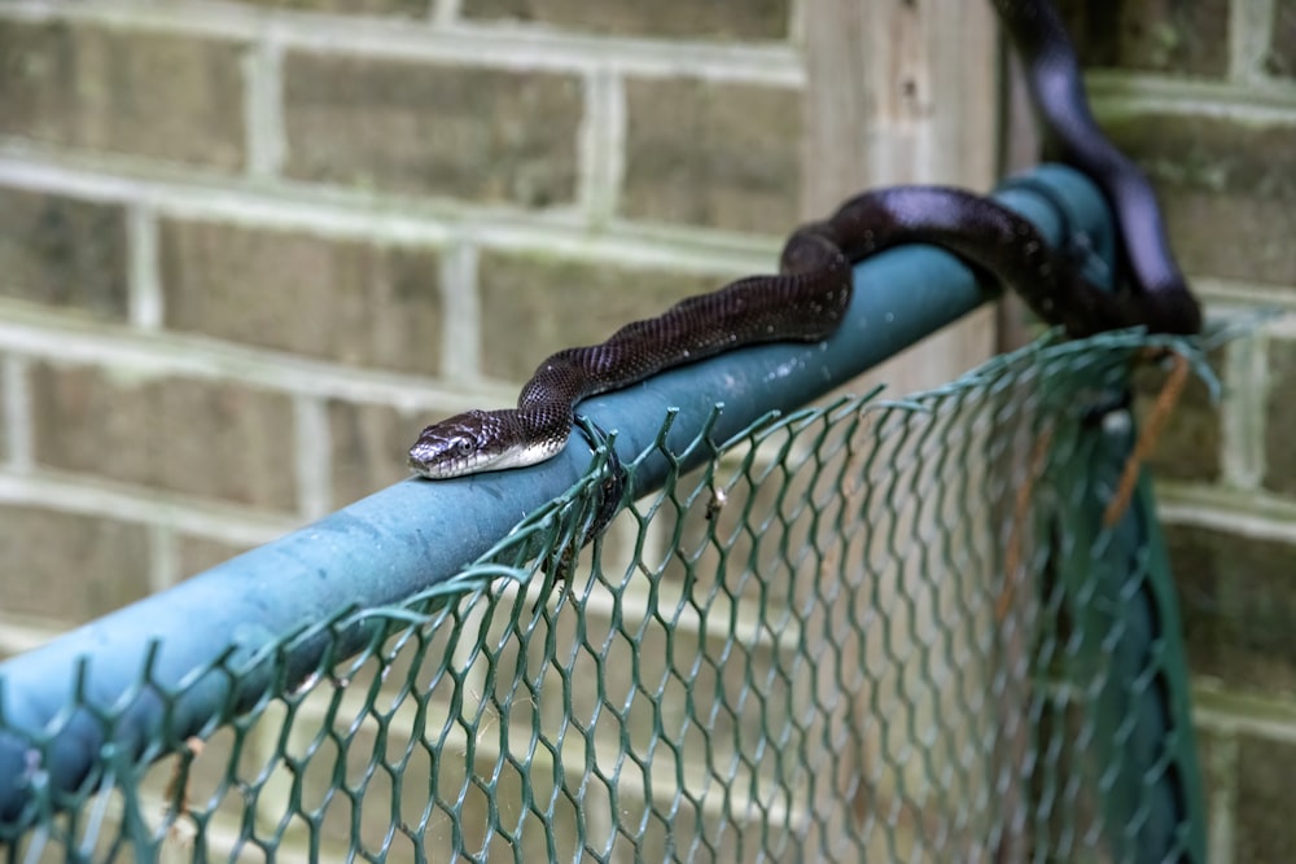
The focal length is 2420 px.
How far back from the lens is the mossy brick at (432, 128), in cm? approximately 157.6 centimeters
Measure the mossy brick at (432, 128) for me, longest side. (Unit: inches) approximately 7.5 inches
